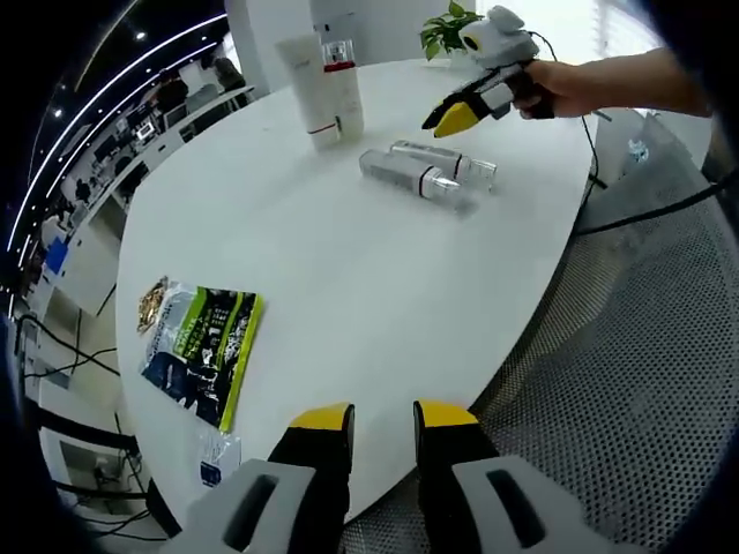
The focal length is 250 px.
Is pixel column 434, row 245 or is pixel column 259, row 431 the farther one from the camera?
pixel column 434, row 245
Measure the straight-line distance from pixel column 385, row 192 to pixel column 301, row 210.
approximately 0.090 meters
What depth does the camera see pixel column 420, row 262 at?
approximately 0.191 meters
